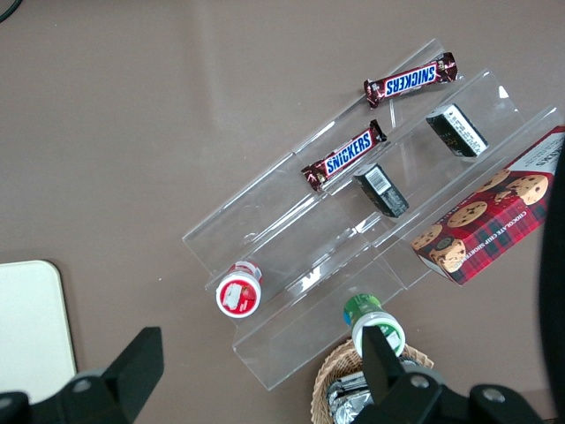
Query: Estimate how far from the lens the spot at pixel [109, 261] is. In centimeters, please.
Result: ~58.6 centimeters
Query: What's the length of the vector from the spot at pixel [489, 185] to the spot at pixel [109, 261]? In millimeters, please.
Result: ~575 millimeters
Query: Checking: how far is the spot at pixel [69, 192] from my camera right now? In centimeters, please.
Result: ~57.3 centimeters
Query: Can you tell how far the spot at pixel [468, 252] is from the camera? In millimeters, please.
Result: ~351 millimeters
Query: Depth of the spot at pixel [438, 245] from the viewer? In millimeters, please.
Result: ~385 millimeters
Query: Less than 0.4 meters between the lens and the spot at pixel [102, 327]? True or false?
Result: false
